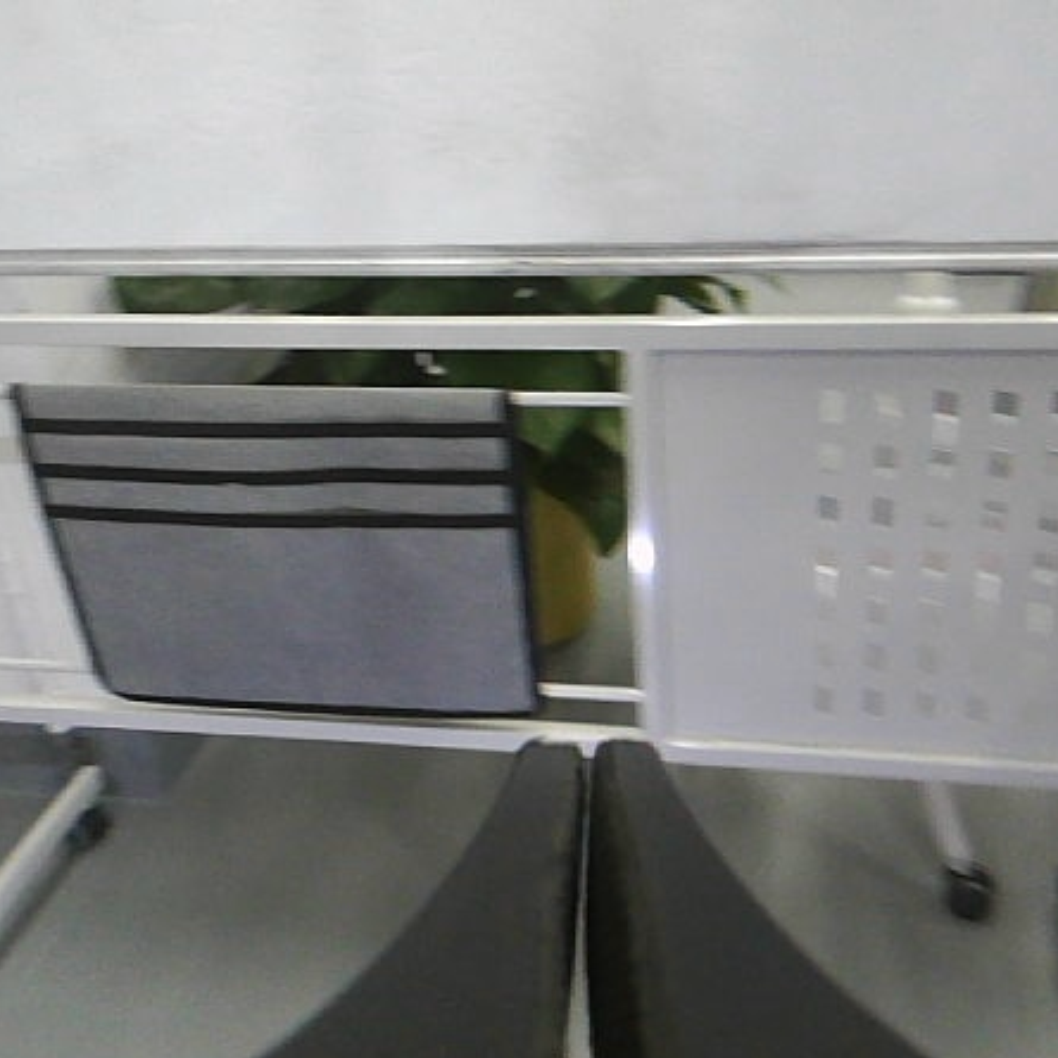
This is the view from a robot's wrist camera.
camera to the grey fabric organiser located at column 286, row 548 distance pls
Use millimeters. It's 948 mm away.
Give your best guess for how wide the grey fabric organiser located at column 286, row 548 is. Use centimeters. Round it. Maybe 40 cm.
